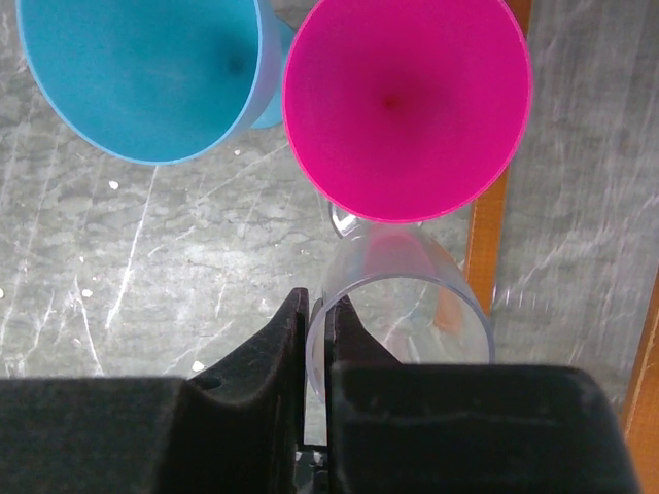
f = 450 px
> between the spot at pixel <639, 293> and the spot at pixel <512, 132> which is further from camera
the spot at pixel <639, 293>
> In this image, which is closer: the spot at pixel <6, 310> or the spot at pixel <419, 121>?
the spot at pixel <419, 121>
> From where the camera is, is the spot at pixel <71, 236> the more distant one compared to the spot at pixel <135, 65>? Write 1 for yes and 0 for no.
1
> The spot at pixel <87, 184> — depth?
335 mm
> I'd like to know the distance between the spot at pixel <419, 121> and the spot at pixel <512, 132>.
45 mm
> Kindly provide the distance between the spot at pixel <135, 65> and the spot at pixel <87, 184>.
179 mm
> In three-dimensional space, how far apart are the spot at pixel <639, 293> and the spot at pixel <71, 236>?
437 mm
